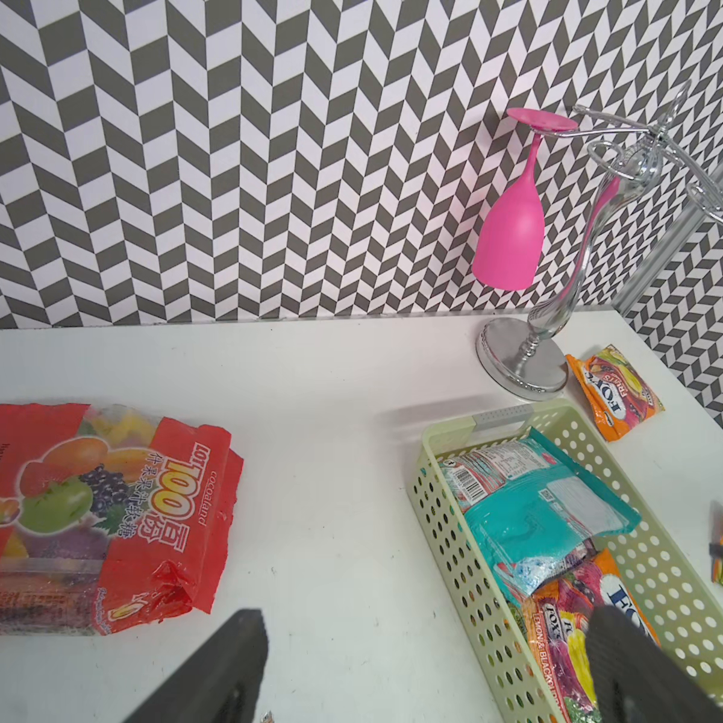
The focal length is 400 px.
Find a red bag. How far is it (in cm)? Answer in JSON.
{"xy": [65, 531], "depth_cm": 26.1}
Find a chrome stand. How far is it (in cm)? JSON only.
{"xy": [523, 359], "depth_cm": 61.3}
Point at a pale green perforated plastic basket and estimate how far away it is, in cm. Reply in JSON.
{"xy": [704, 646], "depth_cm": 37.1}
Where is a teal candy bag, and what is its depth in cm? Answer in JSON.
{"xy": [555, 505], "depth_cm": 38.8}
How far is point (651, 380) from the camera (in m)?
0.75
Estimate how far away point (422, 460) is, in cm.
38.2
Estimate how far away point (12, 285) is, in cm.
38.3
